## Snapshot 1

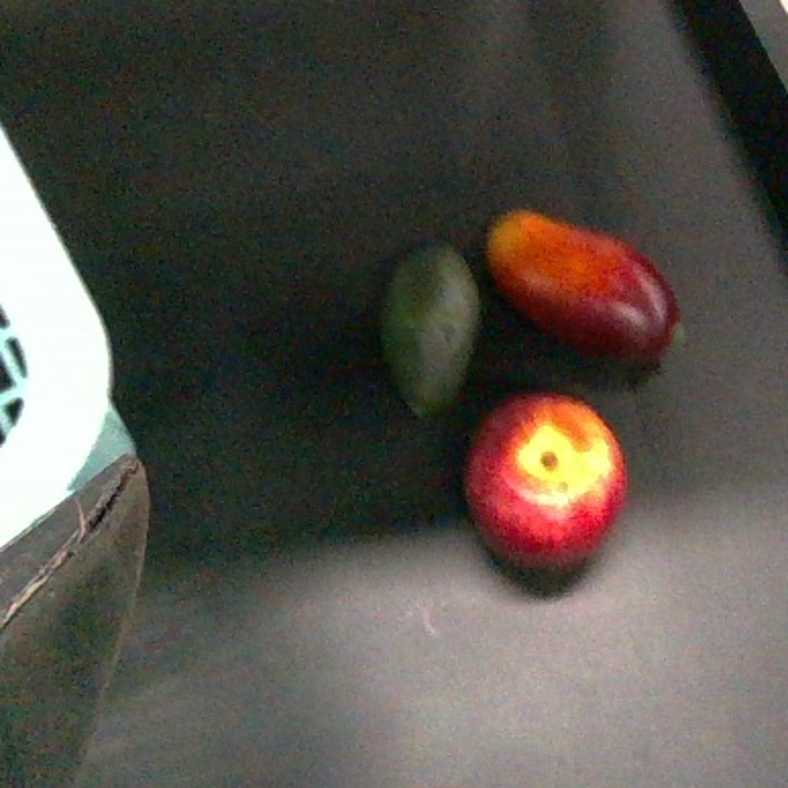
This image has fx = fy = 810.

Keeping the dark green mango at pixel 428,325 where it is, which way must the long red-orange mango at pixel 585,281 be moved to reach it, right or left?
left
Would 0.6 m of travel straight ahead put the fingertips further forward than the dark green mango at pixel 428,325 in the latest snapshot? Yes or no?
yes
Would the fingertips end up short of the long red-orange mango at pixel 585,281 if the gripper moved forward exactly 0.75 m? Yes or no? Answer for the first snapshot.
no
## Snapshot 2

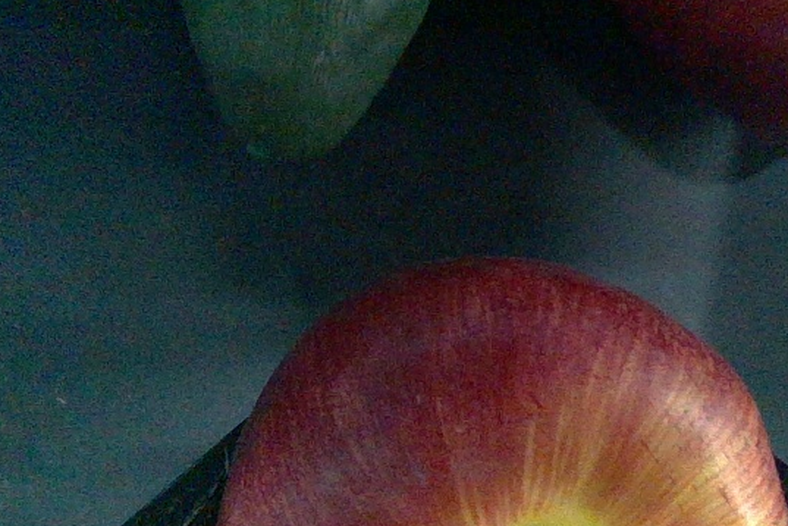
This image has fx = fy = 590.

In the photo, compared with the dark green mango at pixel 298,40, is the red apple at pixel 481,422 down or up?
down
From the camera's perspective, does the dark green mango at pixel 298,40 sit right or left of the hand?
left
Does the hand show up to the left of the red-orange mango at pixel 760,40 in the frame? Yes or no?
yes
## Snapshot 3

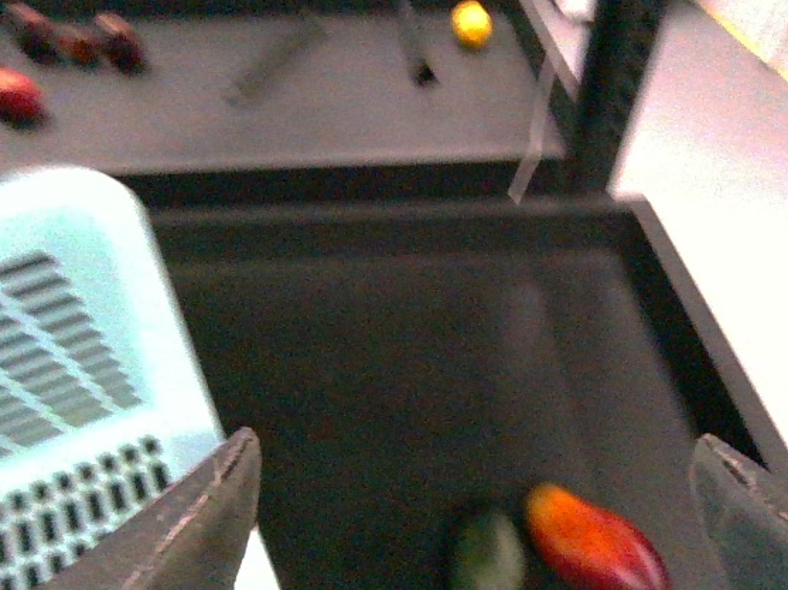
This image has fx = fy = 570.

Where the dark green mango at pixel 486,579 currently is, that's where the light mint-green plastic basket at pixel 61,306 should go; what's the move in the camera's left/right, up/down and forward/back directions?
0.228 m to the right / 0.196 m down / 0.129 m forward
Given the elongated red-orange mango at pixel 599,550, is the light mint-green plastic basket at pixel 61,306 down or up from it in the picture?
up
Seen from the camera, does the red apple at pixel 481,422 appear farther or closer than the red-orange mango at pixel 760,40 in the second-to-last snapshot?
closer
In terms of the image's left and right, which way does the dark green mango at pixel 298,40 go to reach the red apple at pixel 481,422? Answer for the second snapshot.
right
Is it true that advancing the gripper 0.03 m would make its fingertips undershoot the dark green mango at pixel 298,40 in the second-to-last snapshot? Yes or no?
yes
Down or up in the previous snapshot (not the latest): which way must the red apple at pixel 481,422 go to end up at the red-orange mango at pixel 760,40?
up
